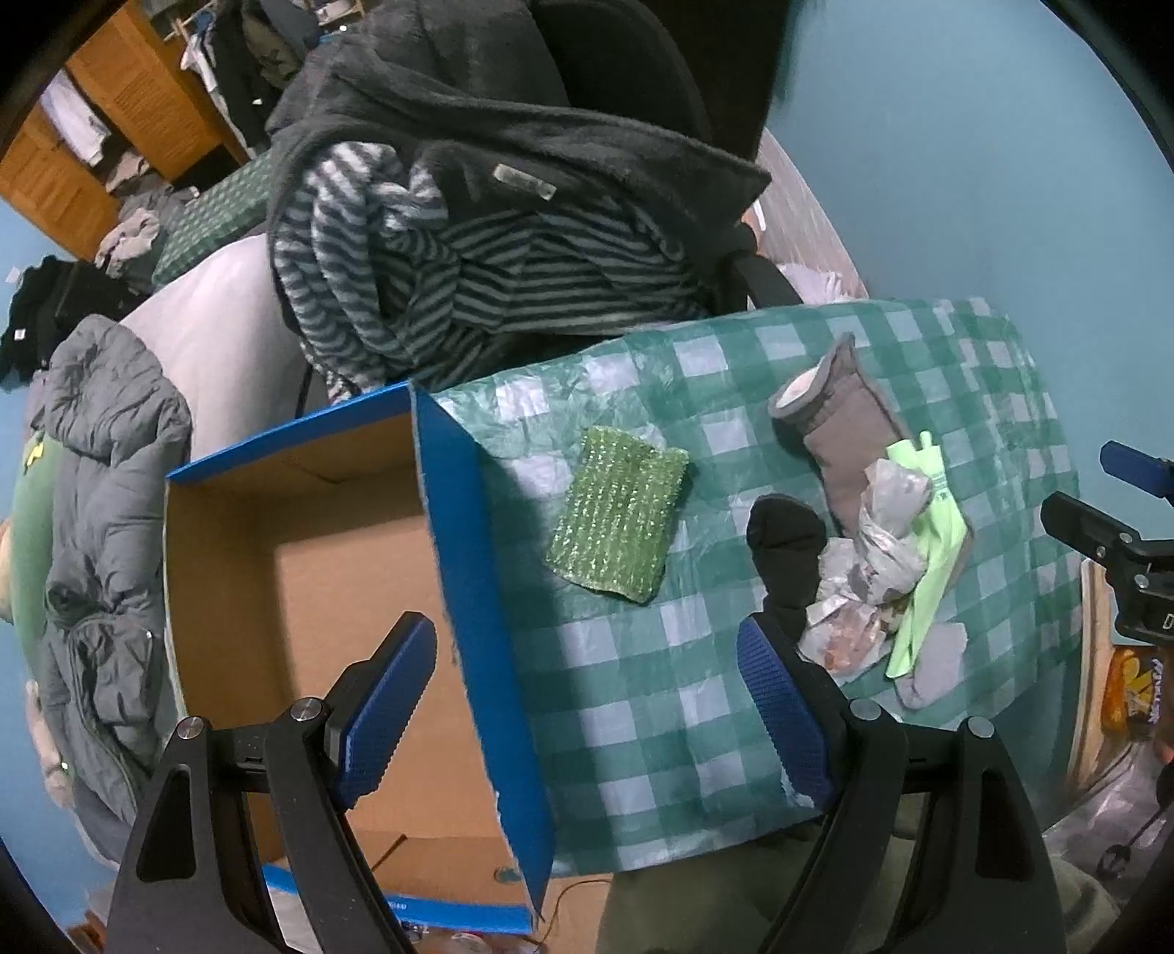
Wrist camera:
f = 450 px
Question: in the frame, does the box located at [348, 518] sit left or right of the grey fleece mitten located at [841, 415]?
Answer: left

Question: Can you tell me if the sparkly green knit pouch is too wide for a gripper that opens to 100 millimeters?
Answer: Nope.

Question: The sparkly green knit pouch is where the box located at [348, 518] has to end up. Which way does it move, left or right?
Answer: right

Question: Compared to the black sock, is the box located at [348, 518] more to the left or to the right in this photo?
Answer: left

